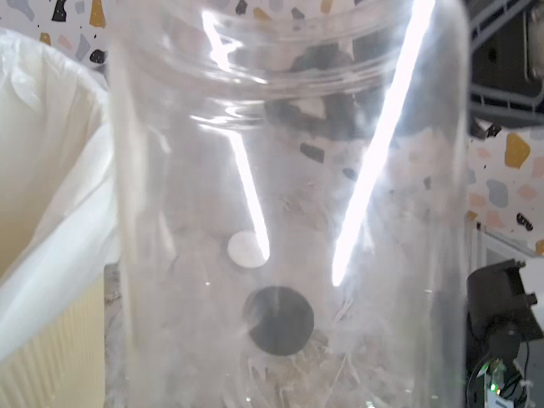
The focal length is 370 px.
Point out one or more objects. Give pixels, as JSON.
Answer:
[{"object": "clear lidless jar", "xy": [294, 161]}]

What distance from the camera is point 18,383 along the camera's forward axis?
0.149 m

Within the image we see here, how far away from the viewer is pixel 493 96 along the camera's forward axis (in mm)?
169

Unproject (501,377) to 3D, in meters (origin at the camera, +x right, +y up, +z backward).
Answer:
(0.320, -0.227, -0.486)

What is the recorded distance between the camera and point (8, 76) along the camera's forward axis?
0.210 m

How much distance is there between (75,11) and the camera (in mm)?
687

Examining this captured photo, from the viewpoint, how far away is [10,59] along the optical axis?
0.208m

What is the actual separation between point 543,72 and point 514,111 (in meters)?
0.018

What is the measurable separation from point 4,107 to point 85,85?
50mm

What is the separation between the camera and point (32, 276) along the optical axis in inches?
4.86

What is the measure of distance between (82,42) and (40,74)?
0.599 metres

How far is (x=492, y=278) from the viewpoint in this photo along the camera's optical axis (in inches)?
16.21

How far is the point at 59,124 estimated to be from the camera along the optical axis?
0.702 ft

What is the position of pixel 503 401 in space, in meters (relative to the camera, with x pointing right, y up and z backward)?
(0.315, -0.251, -0.472)
